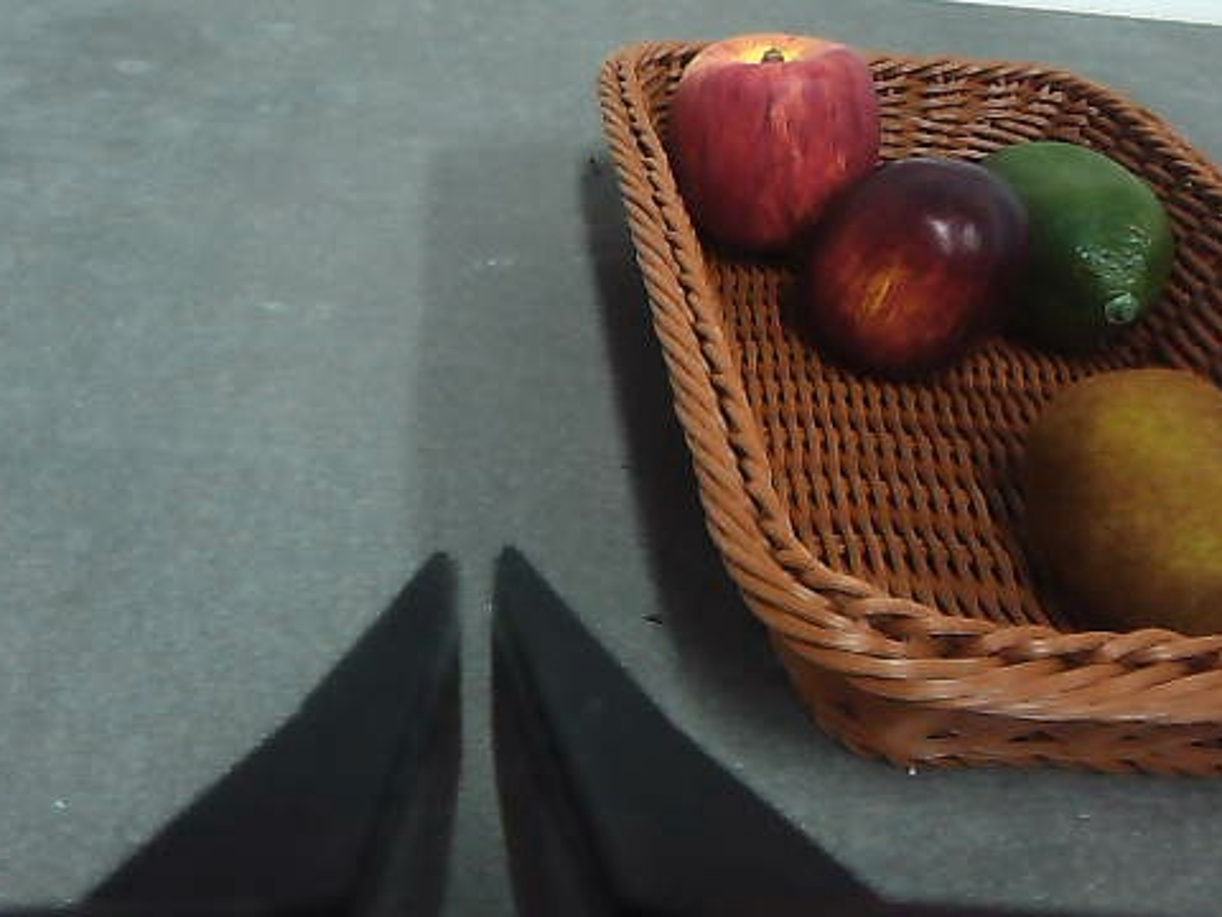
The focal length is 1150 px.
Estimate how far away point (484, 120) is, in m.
0.504
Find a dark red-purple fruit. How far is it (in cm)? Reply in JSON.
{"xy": [910, 258], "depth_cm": 32.0}
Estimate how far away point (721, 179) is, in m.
0.376
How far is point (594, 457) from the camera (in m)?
0.319
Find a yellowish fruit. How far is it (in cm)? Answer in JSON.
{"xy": [1149, 497], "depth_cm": 24.9}
